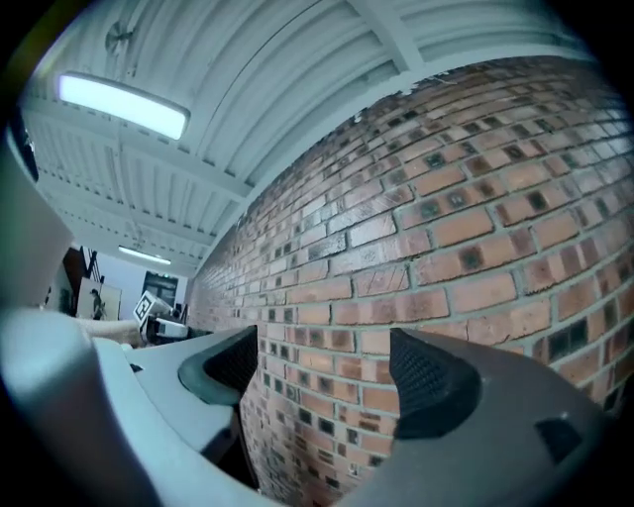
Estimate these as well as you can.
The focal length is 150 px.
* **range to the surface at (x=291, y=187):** 67.8 centimeters.
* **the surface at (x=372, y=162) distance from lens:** 38.8 centimeters.
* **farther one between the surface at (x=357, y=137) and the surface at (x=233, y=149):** The surface at (x=233, y=149).
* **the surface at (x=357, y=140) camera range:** 46.5 centimeters.
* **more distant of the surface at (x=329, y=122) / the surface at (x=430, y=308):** The surface at (x=329, y=122).
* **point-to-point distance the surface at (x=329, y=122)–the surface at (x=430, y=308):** 95.7 centimeters.
